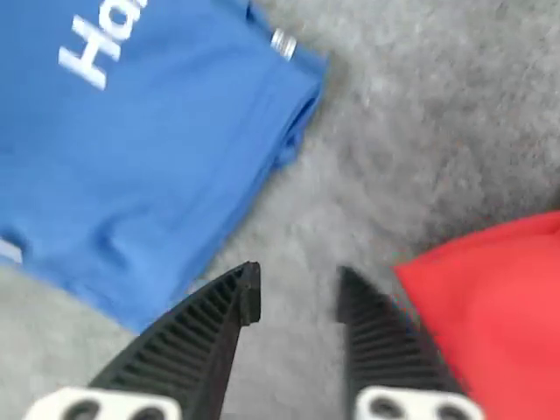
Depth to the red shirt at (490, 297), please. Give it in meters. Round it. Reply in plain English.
Roughly 0.17 meters.

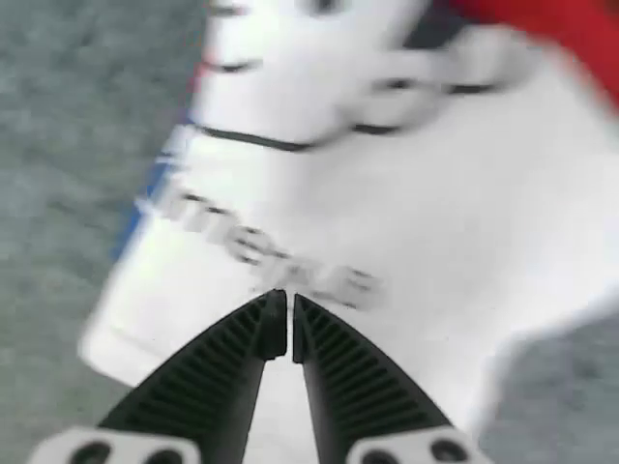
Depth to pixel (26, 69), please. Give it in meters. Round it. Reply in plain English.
Roughly 0.19 meters.

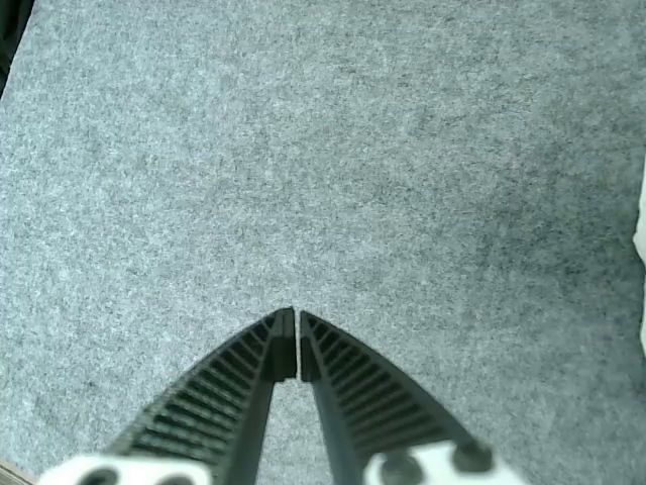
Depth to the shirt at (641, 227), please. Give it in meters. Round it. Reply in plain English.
Roughly 0.23 meters.

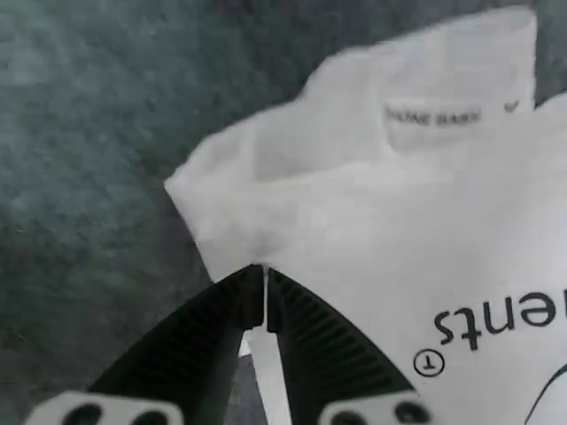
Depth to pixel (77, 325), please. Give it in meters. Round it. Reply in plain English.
Roughly 0.17 meters.

